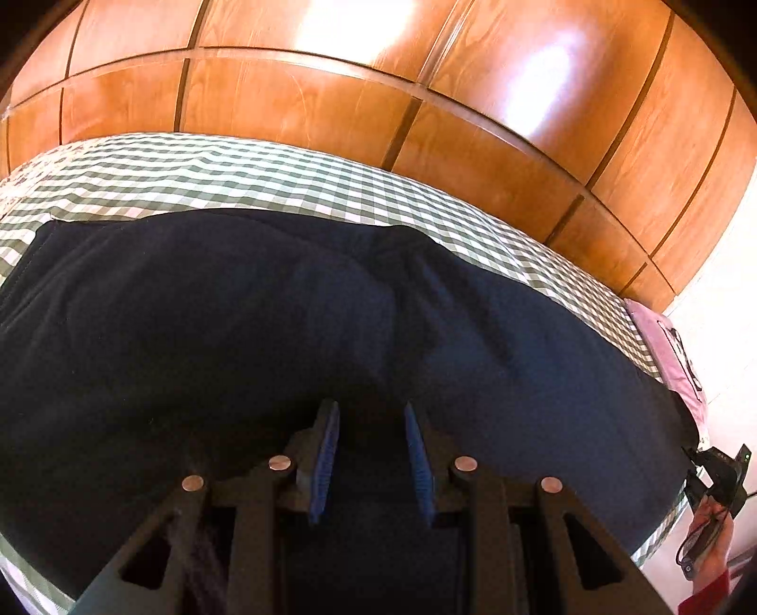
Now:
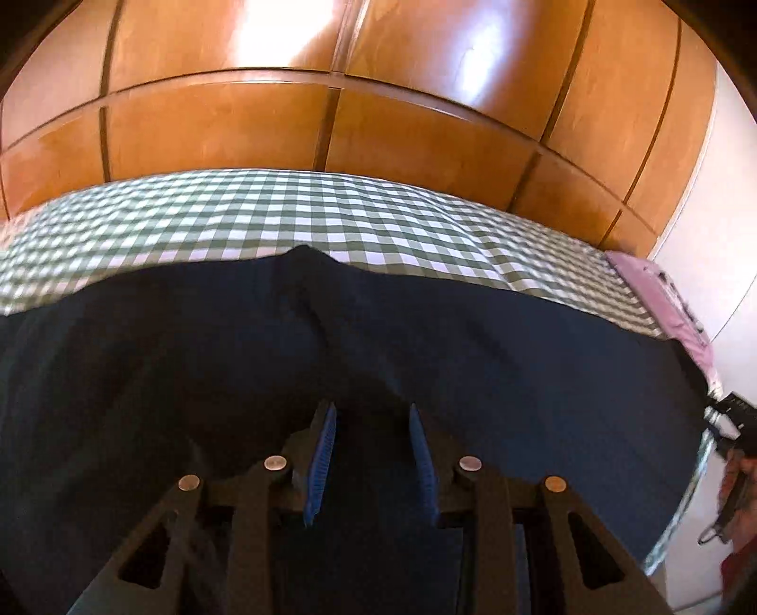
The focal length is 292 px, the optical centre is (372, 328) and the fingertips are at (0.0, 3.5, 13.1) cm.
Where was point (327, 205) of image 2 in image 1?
[400, 203]
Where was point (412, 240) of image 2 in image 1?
[471, 251]
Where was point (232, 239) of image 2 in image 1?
[319, 212]
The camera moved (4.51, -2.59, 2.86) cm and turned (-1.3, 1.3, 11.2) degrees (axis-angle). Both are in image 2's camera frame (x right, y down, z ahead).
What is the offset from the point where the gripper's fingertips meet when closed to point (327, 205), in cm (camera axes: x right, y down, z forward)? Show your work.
In image 1: (400, 203)
Lens distortion: too large to triangulate
Depth ≈ 29.9 cm
Right of the camera ≈ -5.0 cm
Down from the camera ≈ -13.6 cm
Offset = (right, down, depth) − fingertips = (-5.0, -13.6, 29.9) − (0.0, 3.5, 13.1) = (-5.0, -17.1, 16.8) cm
Between the fingers? no
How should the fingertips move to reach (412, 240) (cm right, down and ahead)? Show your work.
In image 1: (471, 251)
Lens distortion: too large to triangulate
Depth ≈ 28.3 cm
Right of the camera ≈ 4.0 cm
Down from the camera ≈ -8.9 cm
Offset = (right, down, depth) − fingertips = (4.0, -8.9, 28.3) − (0.0, 3.5, 13.1) = (4.0, -12.4, 15.2) cm
Between the fingers? no
